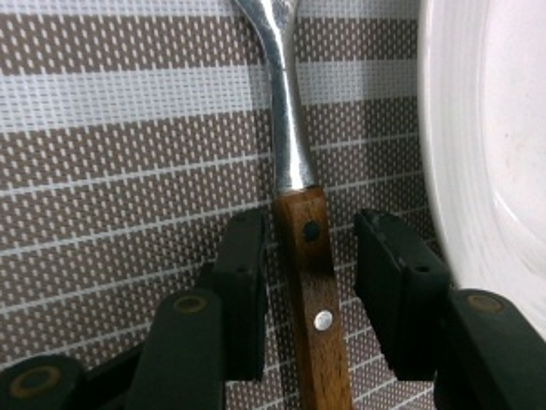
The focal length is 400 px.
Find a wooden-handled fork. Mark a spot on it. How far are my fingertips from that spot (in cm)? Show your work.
Where the fingertips would meet: at (309, 247), depth ≈ 11.2 cm
Wooden-handled fork: at (300, 204), depth ≈ 8.8 cm
Ahead = object depth - fingertip depth = 8.8 - 11.2 = -2.4 cm
Right of the fingertips ≈ -0.4 cm
Down from the fingertips ≈ -1.1 cm
Total distance = sqrt(ahead^2 + right^2 + down^2) = sqrt((-2.4)^2 + (-0.4)^2 + (-1.1)^2) = 2.7 cm
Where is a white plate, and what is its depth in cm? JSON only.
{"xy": [543, 73], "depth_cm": 13.9}
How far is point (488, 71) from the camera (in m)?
0.12
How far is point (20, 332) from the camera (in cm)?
8.9
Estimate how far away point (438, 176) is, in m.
0.09
